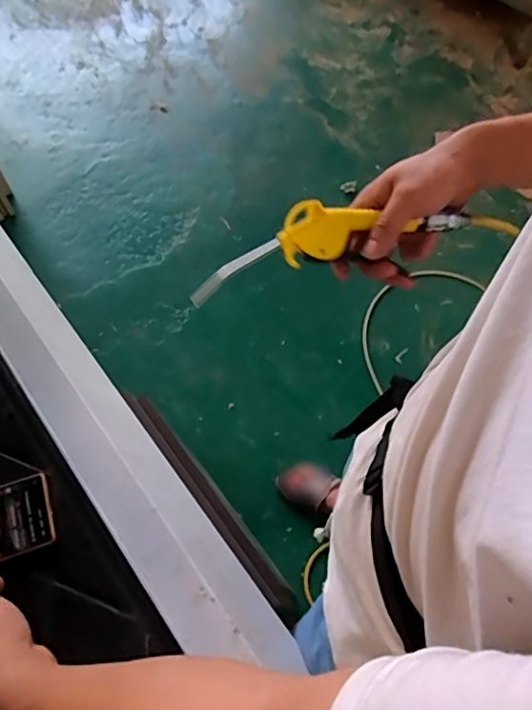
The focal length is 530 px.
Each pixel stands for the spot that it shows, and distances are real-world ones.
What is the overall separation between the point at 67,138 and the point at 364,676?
229.5cm

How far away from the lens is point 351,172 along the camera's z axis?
7.010ft

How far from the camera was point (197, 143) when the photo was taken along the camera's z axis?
207.5 cm

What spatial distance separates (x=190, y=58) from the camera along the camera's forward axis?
7.766ft

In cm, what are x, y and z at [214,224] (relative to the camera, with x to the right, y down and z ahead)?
(-18.7, -46.9, 192.0)

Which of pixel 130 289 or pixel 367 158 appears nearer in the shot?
pixel 130 289

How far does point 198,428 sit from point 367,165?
1.32 m

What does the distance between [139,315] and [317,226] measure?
49.84 inches

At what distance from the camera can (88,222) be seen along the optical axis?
73.35 inches

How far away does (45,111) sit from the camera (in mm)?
2159

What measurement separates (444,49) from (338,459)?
2057mm

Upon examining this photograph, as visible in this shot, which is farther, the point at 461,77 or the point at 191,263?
the point at 461,77

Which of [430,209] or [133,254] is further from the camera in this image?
[133,254]

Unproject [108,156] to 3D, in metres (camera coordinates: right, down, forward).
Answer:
(-0.610, -0.768, 2.061)

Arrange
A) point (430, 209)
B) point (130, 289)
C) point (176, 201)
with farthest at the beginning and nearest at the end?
point (176, 201) > point (130, 289) > point (430, 209)

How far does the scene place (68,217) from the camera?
1889mm

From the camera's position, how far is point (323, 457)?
1466 millimetres

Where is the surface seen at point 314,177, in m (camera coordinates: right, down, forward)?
(0.190, -0.702, 2.104)

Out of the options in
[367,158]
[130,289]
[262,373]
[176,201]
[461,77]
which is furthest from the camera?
[461,77]

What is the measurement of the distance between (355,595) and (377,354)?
3.998 ft

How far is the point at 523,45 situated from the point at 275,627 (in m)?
2.64

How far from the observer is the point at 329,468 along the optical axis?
146.3 centimetres

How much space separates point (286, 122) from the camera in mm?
2191
